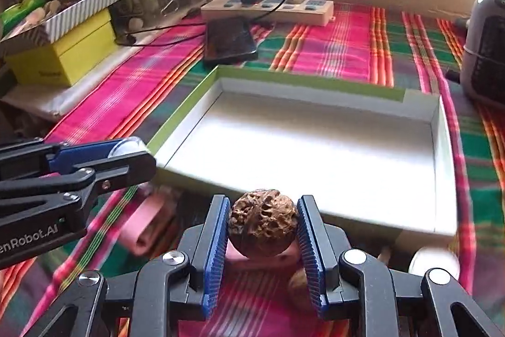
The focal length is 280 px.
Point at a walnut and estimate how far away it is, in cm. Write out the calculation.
Location: (263, 221)
Edge pixels: (260, 189), (264, 257)
Size in the image = √((264 − 260)² + (257 − 189)²) = 68 px
Physical size ≈ 2.8 cm
Depth = focal length × physical size / size in the image = 280 × 2.8 / 68 = 11.5 cm
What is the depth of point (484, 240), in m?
0.156
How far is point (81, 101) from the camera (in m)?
0.369
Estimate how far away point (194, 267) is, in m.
0.076
